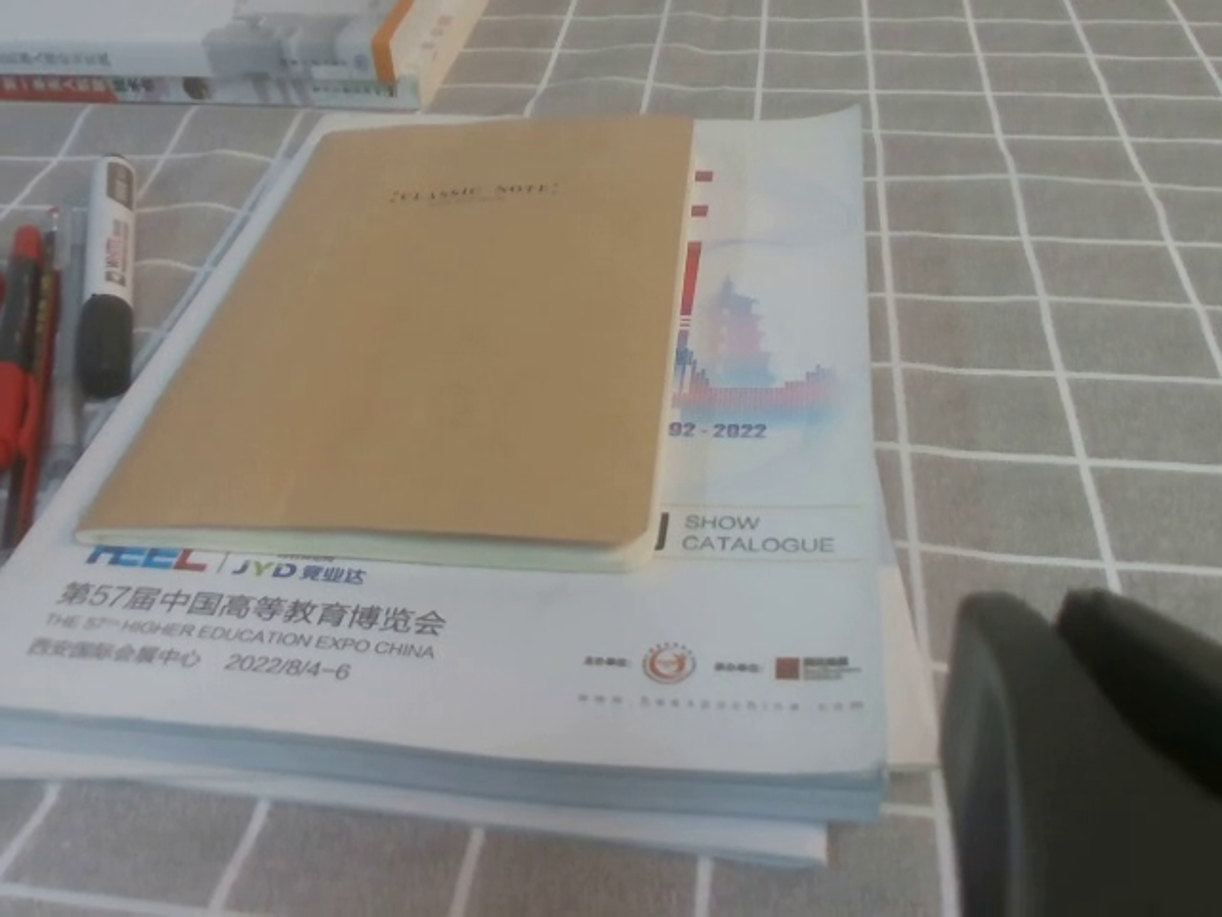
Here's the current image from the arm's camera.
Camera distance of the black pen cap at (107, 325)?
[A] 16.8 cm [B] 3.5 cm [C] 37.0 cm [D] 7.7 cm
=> [C] 37.0 cm
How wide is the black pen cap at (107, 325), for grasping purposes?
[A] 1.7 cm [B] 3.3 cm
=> [A] 1.7 cm
